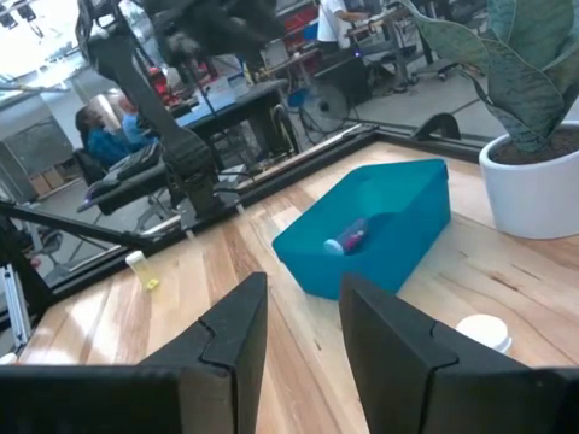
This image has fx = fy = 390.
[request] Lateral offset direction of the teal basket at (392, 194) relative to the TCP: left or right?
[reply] Right.
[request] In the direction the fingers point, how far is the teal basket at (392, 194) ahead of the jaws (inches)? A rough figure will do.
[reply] Approximately 15 in.
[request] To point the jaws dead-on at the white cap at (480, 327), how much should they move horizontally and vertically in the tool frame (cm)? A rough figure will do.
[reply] Right 11 cm, then down 8 cm.
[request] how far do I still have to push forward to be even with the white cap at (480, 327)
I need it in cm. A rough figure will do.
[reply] Approximately 9 cm.
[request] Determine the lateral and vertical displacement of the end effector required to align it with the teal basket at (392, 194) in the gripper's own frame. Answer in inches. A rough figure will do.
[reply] Right 6 in, then down 3 in.
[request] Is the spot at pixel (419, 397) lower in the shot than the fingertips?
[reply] Yes.
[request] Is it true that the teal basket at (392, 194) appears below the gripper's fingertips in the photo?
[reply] No.
